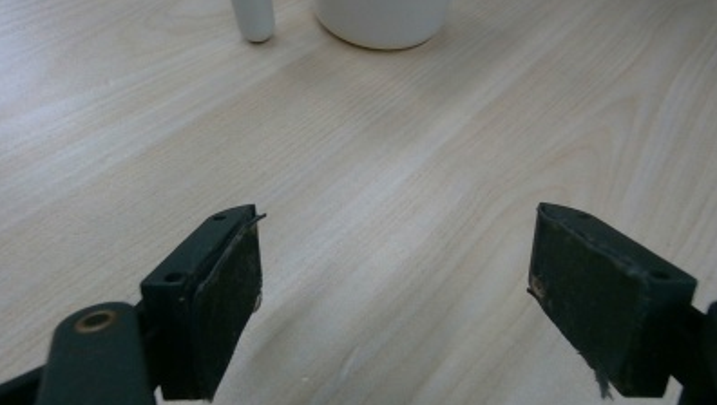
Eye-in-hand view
Of the spot at column 286, row 266 and the spot at column 672, row 35, which has the smaller depth? -> The spot at column 286, row 266
Camera-to-spot at column 464, row 364 range? -> About 11.7 cm
Measure the spot at column 672, row 35 to the spot at column 268, row 141, straight line. -> About 23.7 cm
